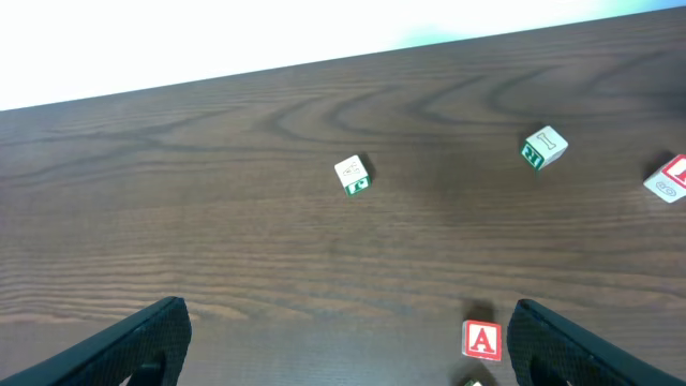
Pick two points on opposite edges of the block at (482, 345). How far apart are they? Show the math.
Actual size ≈ 3.0 cm
Opposite edges: (482, 322), (482, 358)
Size in pixels = 358 − 322 = 36 px
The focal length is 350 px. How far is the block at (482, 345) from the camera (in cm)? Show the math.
Depth = focal length × actual size / size in pixels = 350 × 3.0 / 36 = 29.2 cm
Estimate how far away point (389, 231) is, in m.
0.391
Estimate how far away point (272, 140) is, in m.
0.469
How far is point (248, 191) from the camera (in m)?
0.446
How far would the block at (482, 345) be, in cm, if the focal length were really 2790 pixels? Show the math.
Depth = focal length × actual size / size in pixels = 2790 × 3.0 / 36 = 232.5 cm
